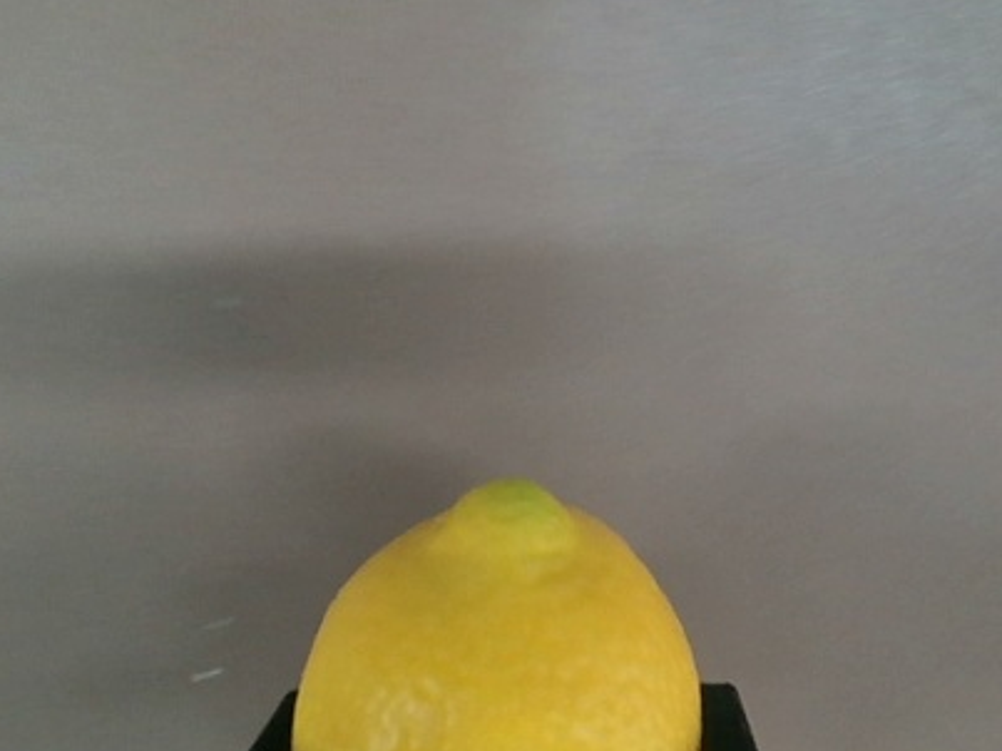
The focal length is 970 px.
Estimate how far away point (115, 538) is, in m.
0.233
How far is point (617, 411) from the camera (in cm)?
22.5
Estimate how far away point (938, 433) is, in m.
0.225
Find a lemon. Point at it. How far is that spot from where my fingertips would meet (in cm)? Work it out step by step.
Where the fingertips would meet: at (509, 729), depth ≈ 16.4 cm
Lemon: at (498, 729), depth ≈ 12.1 cm
Forward = object depth − fingertip depth = 12.1 − 16.4 = -4.3 cm
Right of the fingertips ≈ 0.1 cm
Down from the fingertips ≈ -1.6 cm
Total distance = √(forward² + right² + down²) = √((-4.3)² + 0.1² + (-1.6)²) = 4.6 cm
